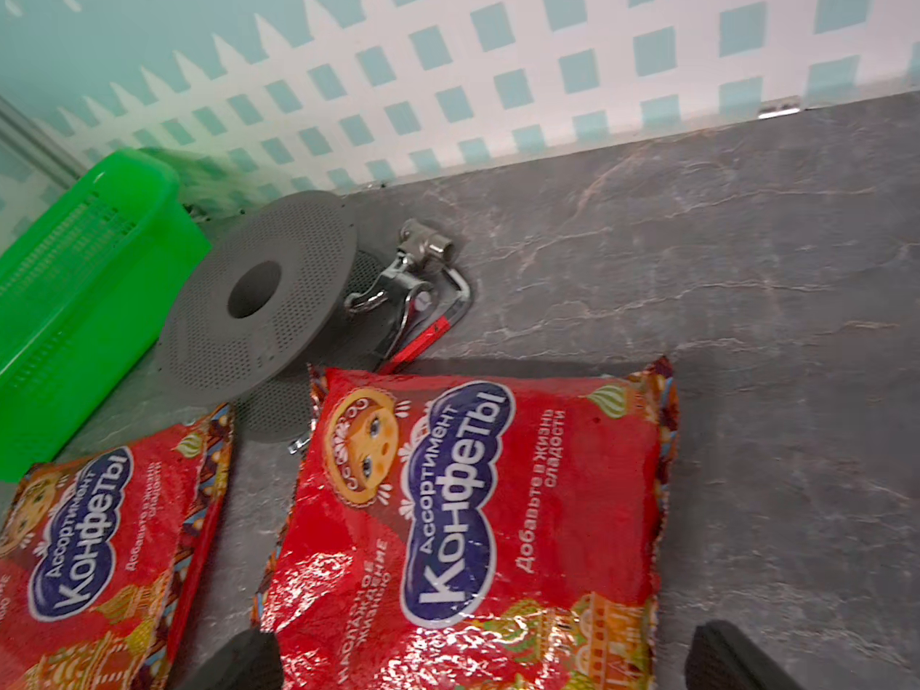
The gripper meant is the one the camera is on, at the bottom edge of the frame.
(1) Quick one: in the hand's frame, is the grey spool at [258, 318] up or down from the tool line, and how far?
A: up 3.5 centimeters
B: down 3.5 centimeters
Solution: B: down 3.5 centimeters
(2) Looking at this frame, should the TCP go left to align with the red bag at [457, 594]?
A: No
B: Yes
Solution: B: Yes
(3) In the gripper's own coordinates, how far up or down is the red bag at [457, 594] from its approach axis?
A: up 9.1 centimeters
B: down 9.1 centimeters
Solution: B: down 9.1 centimeters
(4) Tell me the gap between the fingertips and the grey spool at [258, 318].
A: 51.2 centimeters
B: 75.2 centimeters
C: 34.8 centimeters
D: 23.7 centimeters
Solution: C: 34.8 centimeters
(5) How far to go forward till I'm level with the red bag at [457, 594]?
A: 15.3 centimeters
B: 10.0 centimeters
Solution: B: 10.0 centimeters
